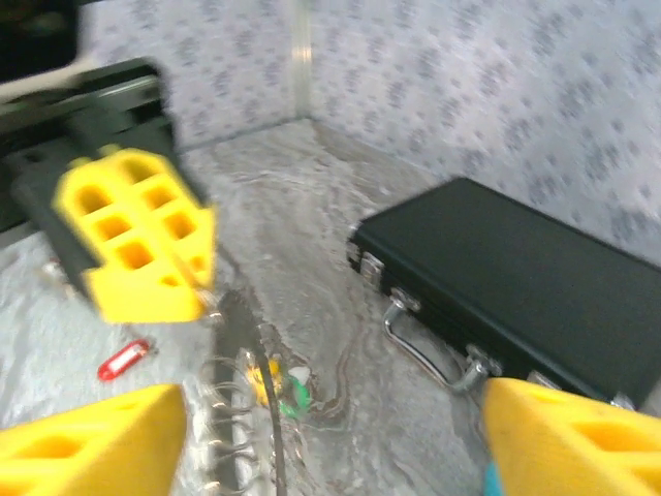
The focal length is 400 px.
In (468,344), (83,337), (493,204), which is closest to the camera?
(468,344)

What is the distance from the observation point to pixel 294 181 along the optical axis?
66.2 cm

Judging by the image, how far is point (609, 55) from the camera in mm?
461

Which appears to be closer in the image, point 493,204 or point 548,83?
point 493,204

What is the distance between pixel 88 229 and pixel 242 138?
71.1 cm

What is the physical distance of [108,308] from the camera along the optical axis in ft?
0.459

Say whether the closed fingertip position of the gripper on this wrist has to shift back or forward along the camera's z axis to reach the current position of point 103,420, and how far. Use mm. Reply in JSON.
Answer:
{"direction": "back", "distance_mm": 19}

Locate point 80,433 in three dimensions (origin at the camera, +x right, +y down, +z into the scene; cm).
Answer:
(-4.5, 3.3, 7.2)

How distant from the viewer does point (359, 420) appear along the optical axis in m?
0.335

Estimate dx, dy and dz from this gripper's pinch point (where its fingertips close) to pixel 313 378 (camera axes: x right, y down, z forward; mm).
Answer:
(-18, 83, 273)

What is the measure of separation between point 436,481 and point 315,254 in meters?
0.287

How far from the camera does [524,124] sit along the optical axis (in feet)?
1.853

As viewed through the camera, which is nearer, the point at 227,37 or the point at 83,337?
the point at 83,337

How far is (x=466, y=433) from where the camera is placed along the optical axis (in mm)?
325

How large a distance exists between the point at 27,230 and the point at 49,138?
5.0 cm

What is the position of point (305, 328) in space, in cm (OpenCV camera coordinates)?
(-2.7, 8.1, 41.4)

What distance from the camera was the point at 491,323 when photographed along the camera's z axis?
0.337m

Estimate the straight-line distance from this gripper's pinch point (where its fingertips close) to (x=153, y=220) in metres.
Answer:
0.092

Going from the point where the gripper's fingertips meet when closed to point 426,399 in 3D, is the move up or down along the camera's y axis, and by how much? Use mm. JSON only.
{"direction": "down", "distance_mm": 96}

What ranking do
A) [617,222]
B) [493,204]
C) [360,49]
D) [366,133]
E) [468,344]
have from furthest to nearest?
[366,133] → [360,49] → [617,222] → [493,204] → [468,344]

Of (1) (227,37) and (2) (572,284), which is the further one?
(1) (227,37)

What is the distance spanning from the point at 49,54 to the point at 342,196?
50.4 centimetres

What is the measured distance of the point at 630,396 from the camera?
0.920ft

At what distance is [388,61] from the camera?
2.307 feet

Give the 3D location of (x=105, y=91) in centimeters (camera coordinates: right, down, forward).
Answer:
(-9.4, -6.5, 16.6)

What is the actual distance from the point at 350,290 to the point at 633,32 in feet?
1.381

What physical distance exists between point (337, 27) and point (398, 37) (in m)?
0.156
